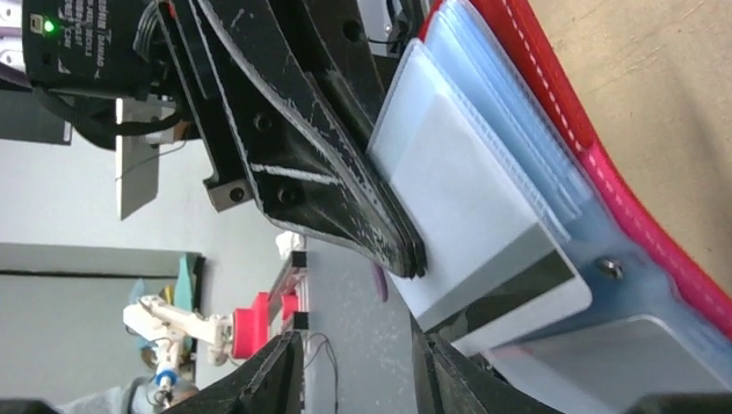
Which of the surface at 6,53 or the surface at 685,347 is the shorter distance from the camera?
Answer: surface at 685,347
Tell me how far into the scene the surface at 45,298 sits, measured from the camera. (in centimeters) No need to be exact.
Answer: 276
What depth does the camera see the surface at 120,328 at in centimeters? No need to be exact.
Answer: 279
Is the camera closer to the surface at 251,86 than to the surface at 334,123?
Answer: No
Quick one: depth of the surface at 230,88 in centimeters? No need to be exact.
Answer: 18
